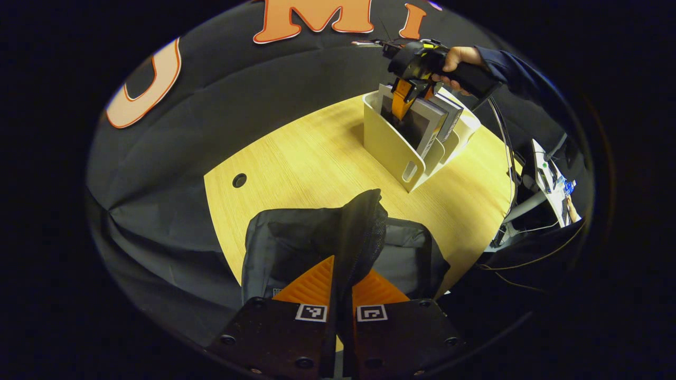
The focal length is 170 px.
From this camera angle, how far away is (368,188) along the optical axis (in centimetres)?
45.8

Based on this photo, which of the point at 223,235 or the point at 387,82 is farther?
the point at 387,82

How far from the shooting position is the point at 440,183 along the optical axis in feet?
1.468

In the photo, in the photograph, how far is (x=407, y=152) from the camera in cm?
34.5

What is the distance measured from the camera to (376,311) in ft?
0.203

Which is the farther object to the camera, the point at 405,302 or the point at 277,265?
the point at 277,265

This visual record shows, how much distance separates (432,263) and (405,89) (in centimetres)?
39.9

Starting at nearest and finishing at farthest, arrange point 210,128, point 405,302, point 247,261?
1. point 405,302
2. point 247,261
3. point 210,128

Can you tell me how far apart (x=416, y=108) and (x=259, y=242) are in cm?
44.8

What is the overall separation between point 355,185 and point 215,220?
481 mm

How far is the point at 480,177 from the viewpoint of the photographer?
44.7cm

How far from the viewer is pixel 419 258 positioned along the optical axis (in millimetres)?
325

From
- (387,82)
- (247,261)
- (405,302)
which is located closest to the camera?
(405,302)

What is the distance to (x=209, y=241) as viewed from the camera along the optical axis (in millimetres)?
568

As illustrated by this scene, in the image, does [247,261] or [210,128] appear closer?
[247,261]

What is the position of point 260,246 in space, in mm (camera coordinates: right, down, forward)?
(-161, 125, 313)

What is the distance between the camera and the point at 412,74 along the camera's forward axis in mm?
185

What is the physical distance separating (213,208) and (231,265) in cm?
23.8

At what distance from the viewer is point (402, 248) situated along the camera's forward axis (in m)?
0.340

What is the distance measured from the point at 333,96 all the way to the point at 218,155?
0.520 metres

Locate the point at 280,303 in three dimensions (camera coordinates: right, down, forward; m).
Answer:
(-0.029, 0.064, 0.065)

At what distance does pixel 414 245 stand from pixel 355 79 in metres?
0.675

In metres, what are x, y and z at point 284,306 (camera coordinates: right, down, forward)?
(-0.026, 0.064, 0.063)
